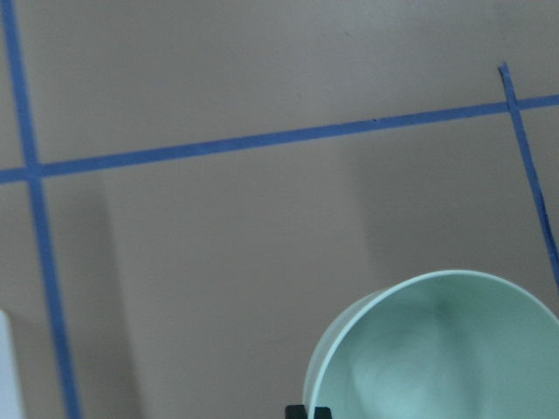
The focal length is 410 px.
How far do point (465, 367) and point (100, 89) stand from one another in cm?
30.0

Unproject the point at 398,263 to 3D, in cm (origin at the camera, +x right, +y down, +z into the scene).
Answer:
(9.6, 4.1, 32.7)

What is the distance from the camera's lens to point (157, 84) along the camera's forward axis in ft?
1.017

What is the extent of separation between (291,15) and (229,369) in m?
0.284

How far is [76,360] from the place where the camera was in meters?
0.277

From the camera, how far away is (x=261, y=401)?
295 mm

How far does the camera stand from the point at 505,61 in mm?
368

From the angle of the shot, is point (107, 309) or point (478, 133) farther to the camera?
point (478, 133)

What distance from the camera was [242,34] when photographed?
327 millimetres

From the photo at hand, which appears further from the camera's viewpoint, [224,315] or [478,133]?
[478,133]

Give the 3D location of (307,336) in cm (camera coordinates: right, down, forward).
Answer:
(2.1, 9.4, 30.6)

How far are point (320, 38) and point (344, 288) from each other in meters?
0.206

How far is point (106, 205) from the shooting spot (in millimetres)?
293

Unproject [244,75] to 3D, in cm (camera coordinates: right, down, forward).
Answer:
(-2.8, -10.9, 32.3)

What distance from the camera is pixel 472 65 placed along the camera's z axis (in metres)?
0.361

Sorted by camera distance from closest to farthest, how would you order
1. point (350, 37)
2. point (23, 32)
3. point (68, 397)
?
point (68, 397)
point (23, 32)
point (350, 37)

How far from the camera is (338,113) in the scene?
33.3 cm

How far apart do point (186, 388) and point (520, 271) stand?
0.287 m

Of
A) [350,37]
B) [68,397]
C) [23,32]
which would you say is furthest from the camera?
[350,37]

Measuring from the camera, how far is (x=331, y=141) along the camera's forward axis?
12.96 inches

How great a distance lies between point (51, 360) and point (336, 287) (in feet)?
0.679

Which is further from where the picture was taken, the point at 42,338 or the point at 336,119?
the point at 336,119

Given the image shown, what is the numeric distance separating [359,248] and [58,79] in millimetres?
259
